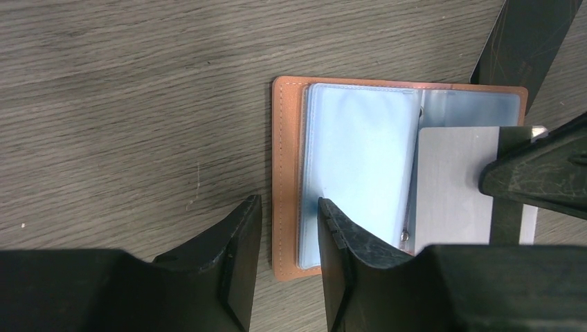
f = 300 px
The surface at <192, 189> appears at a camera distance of 14.2 cm.
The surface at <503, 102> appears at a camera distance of 17.5 cm.
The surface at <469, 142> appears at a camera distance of 14.7 cm.
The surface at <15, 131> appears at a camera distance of 11.7 cm.
